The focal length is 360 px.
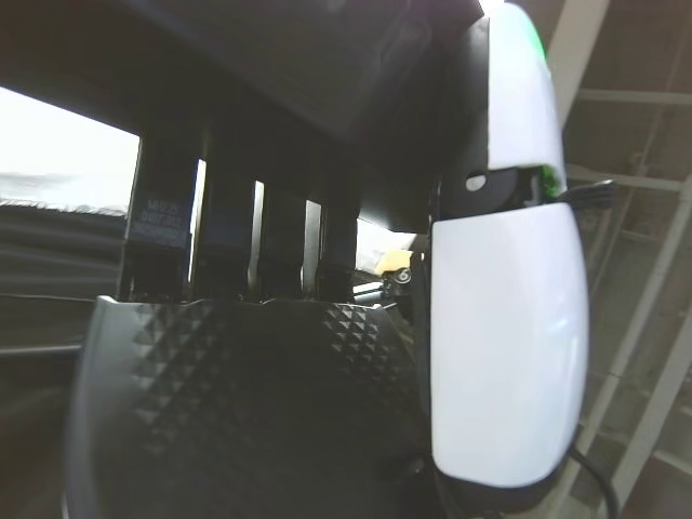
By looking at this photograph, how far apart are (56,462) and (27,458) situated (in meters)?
0.030

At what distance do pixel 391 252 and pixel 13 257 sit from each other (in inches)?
21.52

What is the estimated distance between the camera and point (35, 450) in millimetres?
402

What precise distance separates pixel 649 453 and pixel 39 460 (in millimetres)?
2580

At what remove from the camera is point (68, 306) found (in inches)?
20.95

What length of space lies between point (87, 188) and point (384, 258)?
0.297m

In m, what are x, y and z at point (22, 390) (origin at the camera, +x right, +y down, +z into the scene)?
(-0.414, 0.131, 0.429)

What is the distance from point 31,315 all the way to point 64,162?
32.6 cm

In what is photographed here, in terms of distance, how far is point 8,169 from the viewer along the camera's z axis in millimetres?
264

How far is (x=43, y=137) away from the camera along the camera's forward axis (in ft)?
0.874

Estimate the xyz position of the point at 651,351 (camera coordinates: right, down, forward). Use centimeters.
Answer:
(167.2, 37.9, 199.8)

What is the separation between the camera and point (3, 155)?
258mm

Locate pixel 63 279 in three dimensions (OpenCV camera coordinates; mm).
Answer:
(-456, -9, 546)

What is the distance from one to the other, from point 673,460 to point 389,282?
256.5 cm

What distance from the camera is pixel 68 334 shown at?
0.508 meters

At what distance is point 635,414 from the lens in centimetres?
199.8

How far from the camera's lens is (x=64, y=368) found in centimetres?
48.6

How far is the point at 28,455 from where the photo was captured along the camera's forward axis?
0.394 m
